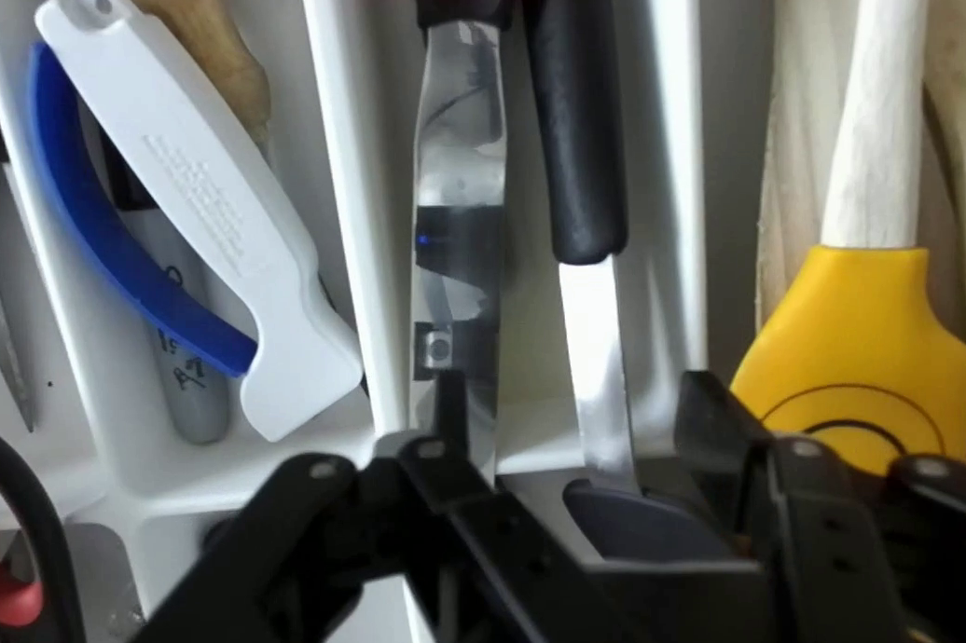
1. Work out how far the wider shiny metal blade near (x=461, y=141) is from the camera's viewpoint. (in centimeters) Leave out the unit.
20.5
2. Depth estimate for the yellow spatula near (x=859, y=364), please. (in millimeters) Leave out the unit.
167
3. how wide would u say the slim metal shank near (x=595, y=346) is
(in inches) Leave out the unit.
0.6
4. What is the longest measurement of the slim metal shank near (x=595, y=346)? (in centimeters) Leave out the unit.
6.1
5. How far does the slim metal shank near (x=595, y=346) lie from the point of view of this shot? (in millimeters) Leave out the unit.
205
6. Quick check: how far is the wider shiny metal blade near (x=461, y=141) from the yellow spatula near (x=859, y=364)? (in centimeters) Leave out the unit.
12.3
